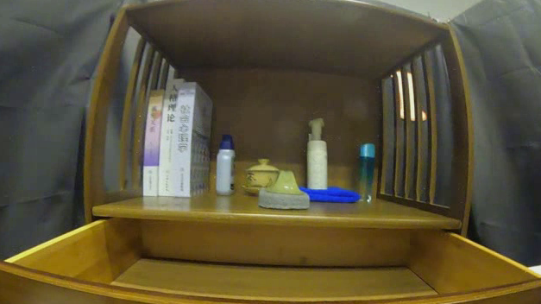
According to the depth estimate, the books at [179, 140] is 510 mm from the camera.
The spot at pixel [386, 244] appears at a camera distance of 436 mm.
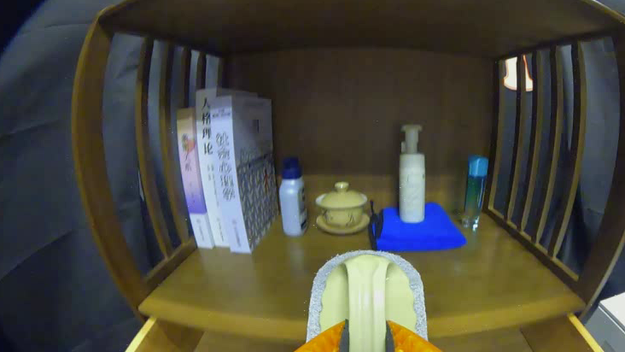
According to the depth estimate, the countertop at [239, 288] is 305 mm from the camera.
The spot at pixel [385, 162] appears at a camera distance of 516 mm.
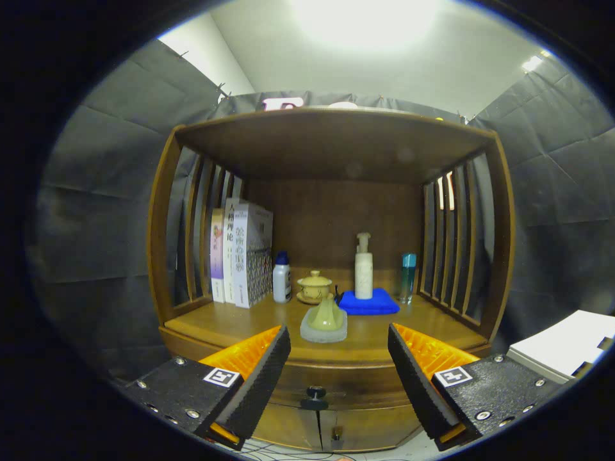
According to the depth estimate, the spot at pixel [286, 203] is 601 mm from the camera.
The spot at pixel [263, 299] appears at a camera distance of 481 mm.
